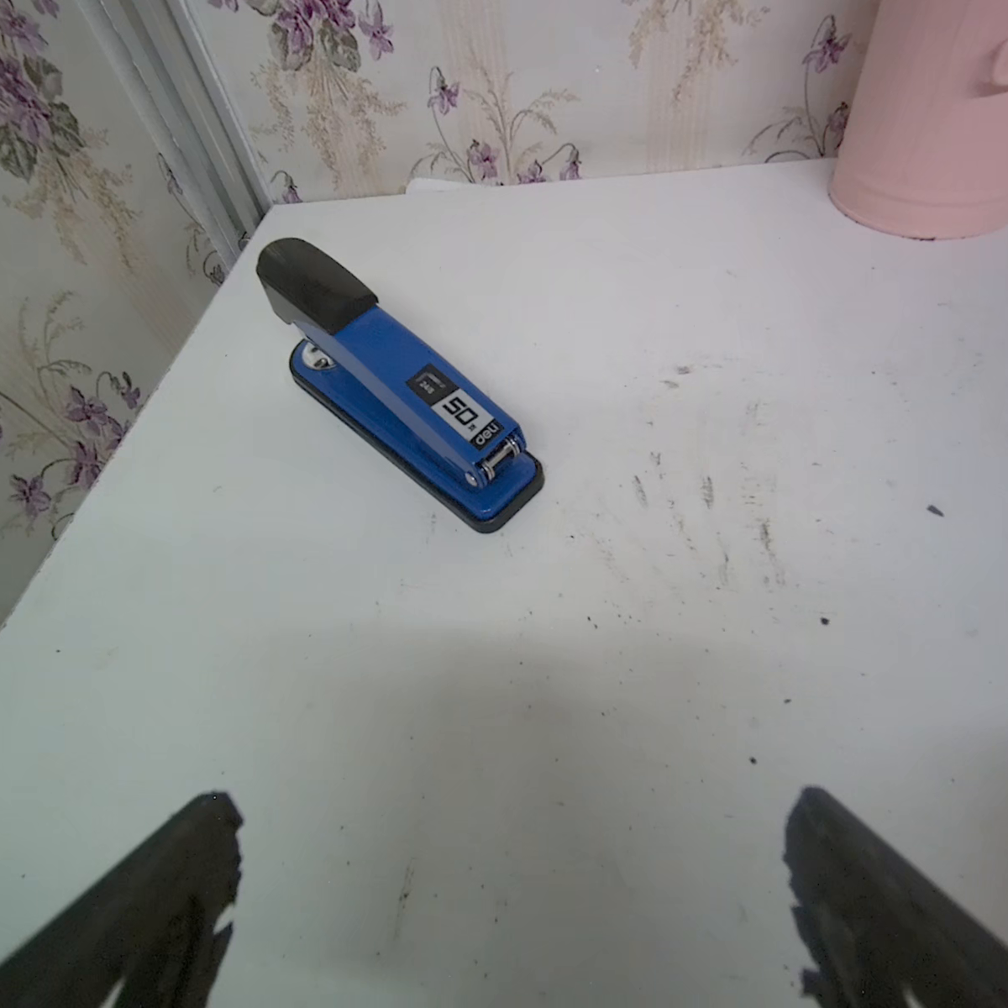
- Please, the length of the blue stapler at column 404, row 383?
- 15.2 cm
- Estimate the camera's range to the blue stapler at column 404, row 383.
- 21.2 cm
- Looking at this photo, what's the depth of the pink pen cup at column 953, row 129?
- 24.5 cm
